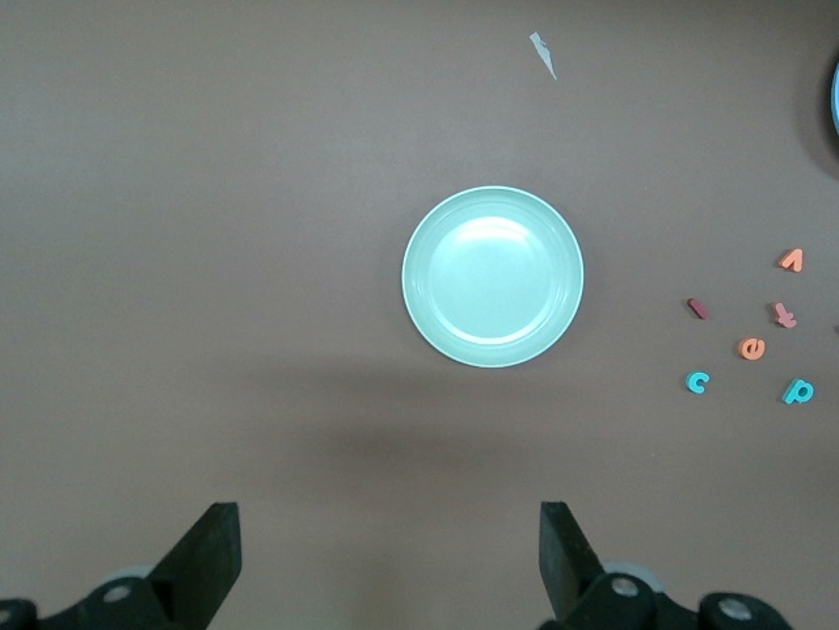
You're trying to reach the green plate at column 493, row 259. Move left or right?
Right

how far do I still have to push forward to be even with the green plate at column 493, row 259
41.7cm

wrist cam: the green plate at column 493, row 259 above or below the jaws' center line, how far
9.5cm up

